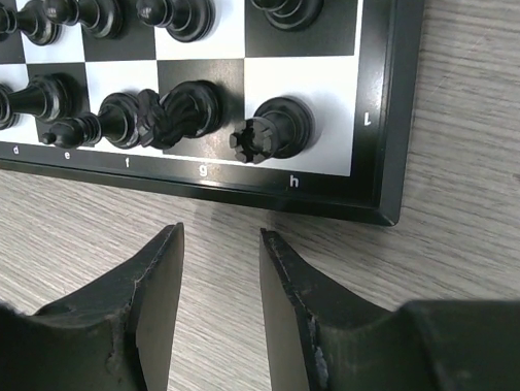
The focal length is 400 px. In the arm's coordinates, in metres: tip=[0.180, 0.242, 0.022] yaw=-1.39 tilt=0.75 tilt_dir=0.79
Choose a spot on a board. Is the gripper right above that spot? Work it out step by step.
Board: pixel (350, 65)
Going straight down, the gripper lands at: (232, 231)
Gap right in the picture ≈ 0.045 m
Gap up in the picture ≈ 0.061 m
Picture right, in the arm's axes = (cos(yaw), sin(yaw)) = (cos(-1.39), sin(-1.39)) = (0.180, -0.984)
Picture up, in the arm's axes = (-sin(yaw), cos(yaw)) = (0.984, 0.180)
Move = gap right * picture right + gap up * picture up = 0.045 * (0.180, -0.984) + 0.061 * (0.984, 0.180) = (0.068, -0.033) m
New position = tip + move = (0.180, 0.242) + (0.068, -0.033) = (0.248, 0.209) m
Length of the move = sqrt(0.068^2 + (-0.033)^2) = 0.076 m
Lined up (within 0.02 m)? 0.076 >= 0.02, so no
